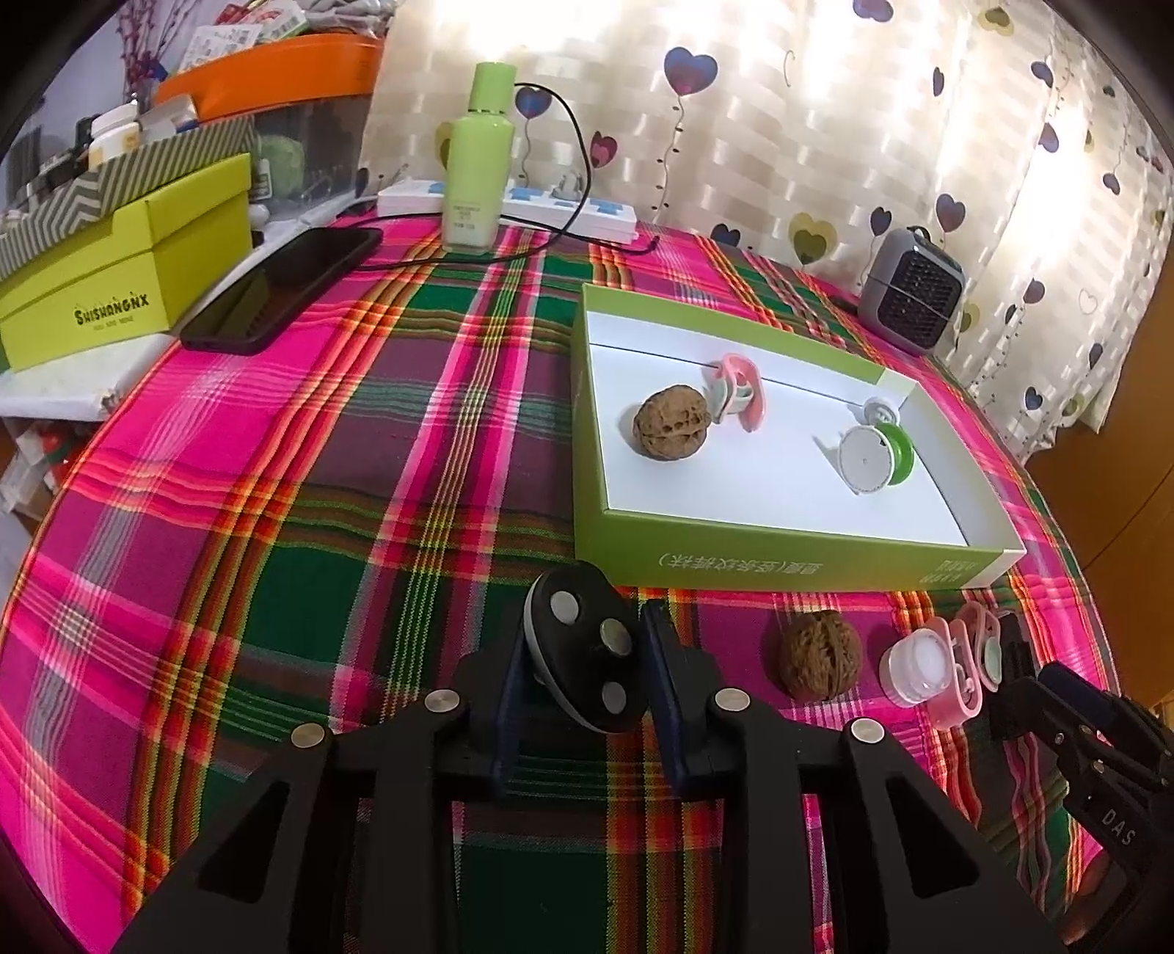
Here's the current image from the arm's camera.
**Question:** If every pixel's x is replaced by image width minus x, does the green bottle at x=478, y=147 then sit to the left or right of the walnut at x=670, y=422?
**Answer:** Right

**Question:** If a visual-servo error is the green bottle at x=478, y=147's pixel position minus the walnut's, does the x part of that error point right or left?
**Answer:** Left

